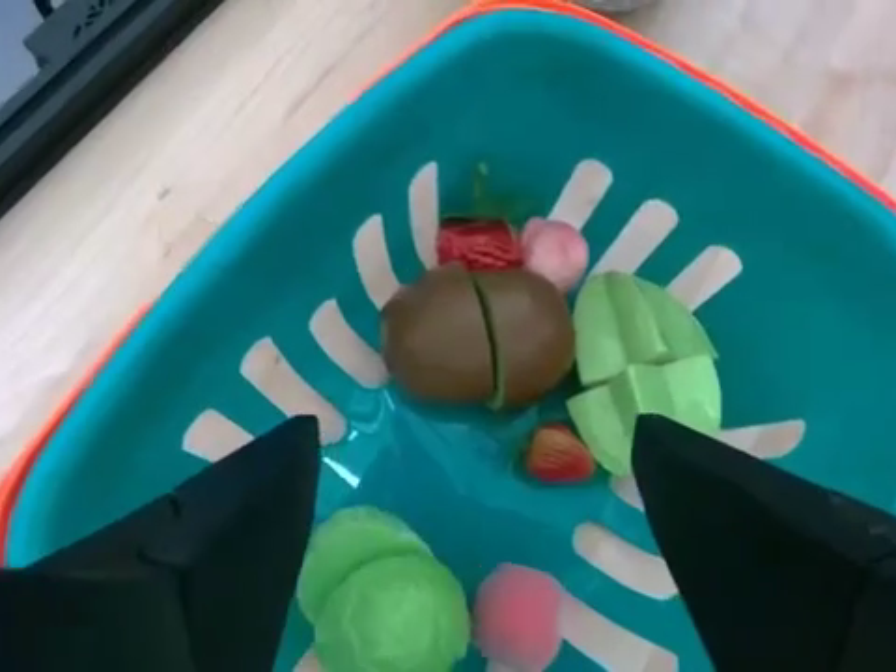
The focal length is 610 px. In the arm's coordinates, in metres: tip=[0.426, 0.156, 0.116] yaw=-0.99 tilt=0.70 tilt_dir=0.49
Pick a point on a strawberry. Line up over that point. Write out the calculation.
Strawberry: at (557, 460)
Spot straight below the gripper: (433, 504)
Offset right in the picture ≈ 0.042 m
Offset up in the picture ≈ 0.013 m
Picture right, in the arm's axes = (cos(yaw), sin(yaw)) = (cos(-0.99), sin(-0.99)) = (0.549, -0.836)
Picture up, in the arm's axes = (-sin(yaw), cos(yaw)) = (0.836, 0.549)
Move = offset right · picture right + offset up · picture up = 0.042 · (0.549, -0.836) + 0.013 · (0.836, 0.549) = (0.034, -0.028) m
Target = tip + move = (0.426, 0.156) + (0.034, -0.028) = (0.460, 0.128) m
Distance to move = √(0.034² + (-0.028)²) = 0.044 m
Lined up before the move (within 0.02 m)? 0.044 ≥ 0.02, so no
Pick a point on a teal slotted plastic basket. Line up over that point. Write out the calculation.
Teal slotted plastic basket: at (536, 94)
Spot straight below the gripper: (433, 504)
Offset right in the picture ≈ 0.027 m
Offset up in the picture ≈ 0.116 m
Picture right, in the arm's axes = (cos(yaw), sin(yaw)) = (cos(-0.99), sin(-0.99)) = (0.549, -0.836)
Picture up, in the arm's axes = (-sin(yaw), cos(yaw)) = (0.836, 0.549)
Move = offset right · picture right + offset up · picture up = 0.027 · (0.549, -0.836) + 0.116 · (0.836, 0.549) = (0.112, 0.041) m
Target = tip + move = (0.426, 0.156) + (0.112, 0.041) = (0.538, 0.197) m
Distance to move = √(0.112² + 0.041²) = 0.119 m
Lined up before the move (within 0.02 m)? 0.119 ≥ 0.02, so no
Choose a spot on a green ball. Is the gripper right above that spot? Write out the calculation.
Green ball: at (394, 622)
Spot straight below the gripper: (433, 504)
Offset right in the picture ≈ -0.014 m
Offset up in the picture ≈ -0.036 m
Picture right, in the arm's axes = (cos(yaw), sin(yaw)) = (cos(-0.99), sin(-0.99)) = (0.549, -0.836)
Picture up, in the arm's axes = (-sin(yaw), cos(yaw)) = (0.836, 0.549)
Move = offset right · picture right + offset up · picture up = -0.014 · (0.549, -0.836) + (-0.036) · (0.836, 0.549) = (-0.038, -0.008) m
Target = tip + move = (0.426, 0.156) + (-0.038, -0.008) = (0.388, 0.148) m
Distance to move = √((-0.038)² + (-0.008)²) = 0.039 m
Lined up (within 0.02 m)? 0.039 ≥ 0.02, so no
